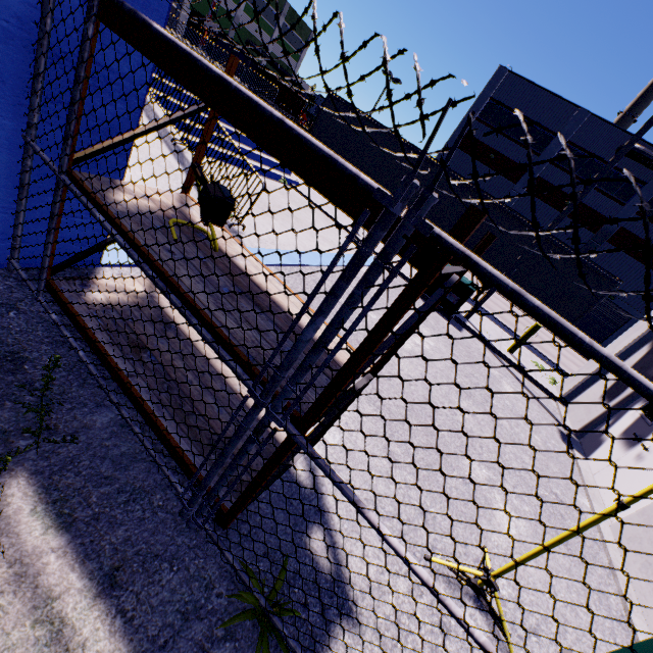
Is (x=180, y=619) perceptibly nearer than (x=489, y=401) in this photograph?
Yes

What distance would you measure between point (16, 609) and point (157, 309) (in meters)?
2.27

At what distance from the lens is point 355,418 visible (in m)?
3.71

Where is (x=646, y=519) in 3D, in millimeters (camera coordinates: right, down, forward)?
(4481, 2709, 4574)

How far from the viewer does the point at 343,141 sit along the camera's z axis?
53.4 ft

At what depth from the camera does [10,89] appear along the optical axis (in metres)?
2.05

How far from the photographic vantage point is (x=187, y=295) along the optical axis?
1939 millimetres

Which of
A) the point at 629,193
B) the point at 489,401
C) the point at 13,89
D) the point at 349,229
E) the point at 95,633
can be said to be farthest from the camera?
the point at 629,193

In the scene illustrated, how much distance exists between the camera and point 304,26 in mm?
59250

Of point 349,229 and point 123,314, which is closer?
point 123,314

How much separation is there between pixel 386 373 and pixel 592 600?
3.31 metres

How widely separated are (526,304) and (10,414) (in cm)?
272

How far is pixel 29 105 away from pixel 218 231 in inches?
54.9

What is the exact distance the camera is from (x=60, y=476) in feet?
6.04

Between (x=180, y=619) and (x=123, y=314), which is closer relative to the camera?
(x=180, y=619)

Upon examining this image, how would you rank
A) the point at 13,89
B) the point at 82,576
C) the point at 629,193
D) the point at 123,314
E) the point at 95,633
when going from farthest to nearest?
the point at 629,193
the point at 123,314
the point at 13,89
the point at 82,576
the point at 95,633

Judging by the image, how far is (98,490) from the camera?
189cm

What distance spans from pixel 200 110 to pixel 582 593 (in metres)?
6.10

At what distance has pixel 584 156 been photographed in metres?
0.88

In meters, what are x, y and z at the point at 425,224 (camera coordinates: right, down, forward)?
(0.32, -0.33, 1.05)

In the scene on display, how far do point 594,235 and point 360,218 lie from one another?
3647cm

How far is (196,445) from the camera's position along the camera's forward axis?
2324mm

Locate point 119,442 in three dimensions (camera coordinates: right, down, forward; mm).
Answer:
(-1361, 763, 2150)
